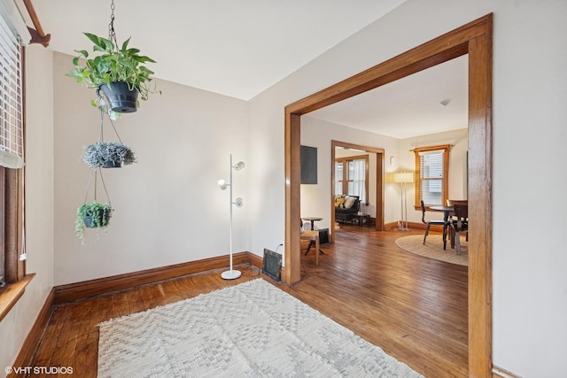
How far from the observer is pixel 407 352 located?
1705 mm

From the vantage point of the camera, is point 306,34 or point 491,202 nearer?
point 491,202

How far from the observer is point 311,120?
4840 millimetres

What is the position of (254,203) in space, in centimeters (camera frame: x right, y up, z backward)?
(-44, -22, -361)

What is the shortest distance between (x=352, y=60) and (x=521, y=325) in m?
2.21

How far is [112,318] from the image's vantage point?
216 centimetres

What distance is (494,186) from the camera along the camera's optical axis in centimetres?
134

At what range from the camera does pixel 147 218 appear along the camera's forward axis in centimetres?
293

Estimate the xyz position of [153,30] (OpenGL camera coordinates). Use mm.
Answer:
(-1147, 1401, -2078)

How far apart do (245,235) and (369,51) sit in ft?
9.55

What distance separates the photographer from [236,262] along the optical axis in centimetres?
362

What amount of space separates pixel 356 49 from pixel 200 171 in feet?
7.90

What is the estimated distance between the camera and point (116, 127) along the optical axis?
272 centimetres

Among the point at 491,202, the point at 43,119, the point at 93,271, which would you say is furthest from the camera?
the point at 93,271

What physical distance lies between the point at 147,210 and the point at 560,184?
3.54 m

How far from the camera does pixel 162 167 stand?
3027mm

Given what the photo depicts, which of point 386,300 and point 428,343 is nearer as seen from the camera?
point 428,343

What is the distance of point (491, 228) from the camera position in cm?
135

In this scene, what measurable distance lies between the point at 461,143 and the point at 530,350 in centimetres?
590

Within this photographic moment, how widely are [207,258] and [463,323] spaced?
2.98 m

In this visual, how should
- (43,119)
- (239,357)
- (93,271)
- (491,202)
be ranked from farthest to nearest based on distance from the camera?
1. (93,271)
2. (43,119)
3. (239,357)
4. (491,202)

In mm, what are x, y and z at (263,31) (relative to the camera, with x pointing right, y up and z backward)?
(-179, 1417, -2113)

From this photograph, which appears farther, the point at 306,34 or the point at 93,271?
the point at 93,271
